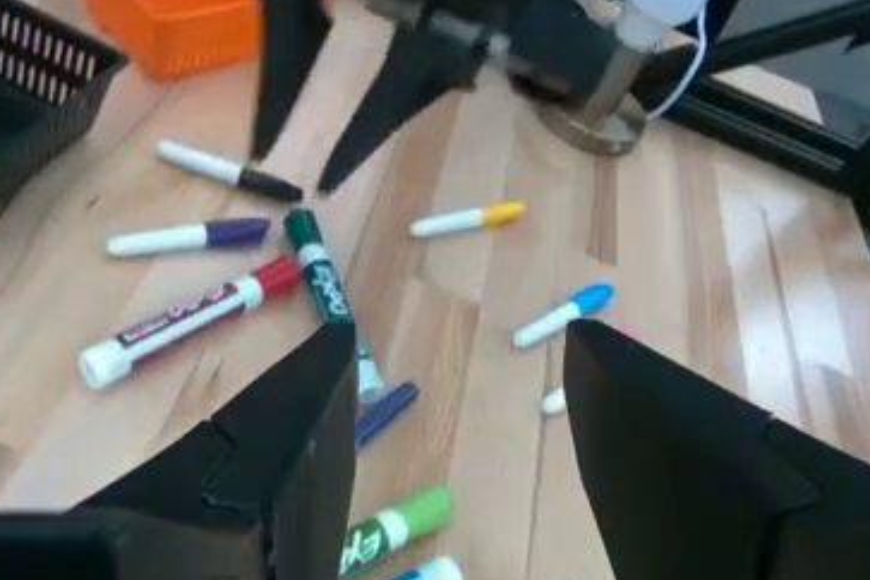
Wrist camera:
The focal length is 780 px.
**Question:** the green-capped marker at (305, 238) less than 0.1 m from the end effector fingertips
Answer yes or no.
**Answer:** No.

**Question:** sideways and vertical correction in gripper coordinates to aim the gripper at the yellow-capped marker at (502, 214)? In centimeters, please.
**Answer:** 5.6 cm to the right, 11.0 cm down.

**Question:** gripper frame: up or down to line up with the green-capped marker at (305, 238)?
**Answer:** Down.

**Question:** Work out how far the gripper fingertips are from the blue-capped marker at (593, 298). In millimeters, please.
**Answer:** 378 mm.

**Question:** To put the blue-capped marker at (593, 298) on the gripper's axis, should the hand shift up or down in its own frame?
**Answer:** Down.

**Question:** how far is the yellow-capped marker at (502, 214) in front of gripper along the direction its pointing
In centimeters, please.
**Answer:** 38.0 cm.

